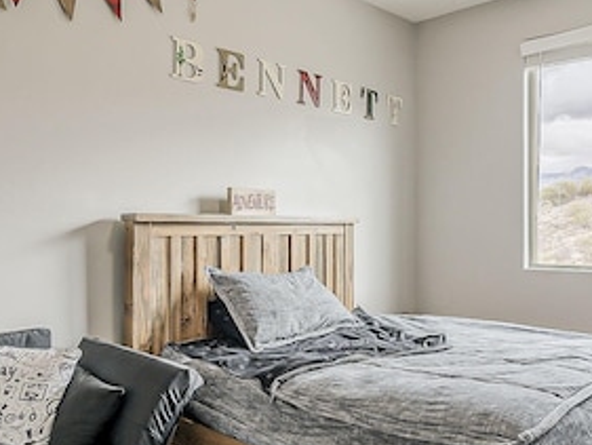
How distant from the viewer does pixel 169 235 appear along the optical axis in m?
3.02

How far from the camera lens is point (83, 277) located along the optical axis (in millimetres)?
2906

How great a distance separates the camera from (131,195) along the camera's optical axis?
304 cm

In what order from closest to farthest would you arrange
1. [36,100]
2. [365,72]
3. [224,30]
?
1. [36,100]
2. [224,30]
3. [365,72]

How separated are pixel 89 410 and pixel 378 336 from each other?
48.0 inches

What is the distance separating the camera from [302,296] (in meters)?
3.03

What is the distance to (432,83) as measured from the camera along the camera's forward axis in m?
4.33

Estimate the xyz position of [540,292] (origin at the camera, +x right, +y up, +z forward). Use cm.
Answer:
(155, -44, 366)

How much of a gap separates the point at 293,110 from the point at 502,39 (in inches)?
58.4

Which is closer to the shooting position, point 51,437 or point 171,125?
point 51,437

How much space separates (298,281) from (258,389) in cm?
89

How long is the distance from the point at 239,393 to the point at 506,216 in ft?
7.52

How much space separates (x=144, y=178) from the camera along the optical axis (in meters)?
3.09

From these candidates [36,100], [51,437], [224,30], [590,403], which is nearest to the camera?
[590,403]

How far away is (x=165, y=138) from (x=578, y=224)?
2436 millimetres

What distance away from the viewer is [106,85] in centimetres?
298

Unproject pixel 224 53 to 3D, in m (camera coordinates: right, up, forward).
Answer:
(-0.35, 0.90, 3.38)

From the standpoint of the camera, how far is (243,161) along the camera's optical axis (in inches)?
137

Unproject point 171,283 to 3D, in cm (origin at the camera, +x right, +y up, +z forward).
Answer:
(-56, -29, 302)

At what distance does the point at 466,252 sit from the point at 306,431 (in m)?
2.37

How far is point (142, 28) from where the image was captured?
3.09m

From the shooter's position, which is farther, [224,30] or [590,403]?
[224,30]

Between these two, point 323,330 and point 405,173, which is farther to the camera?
point 405,173
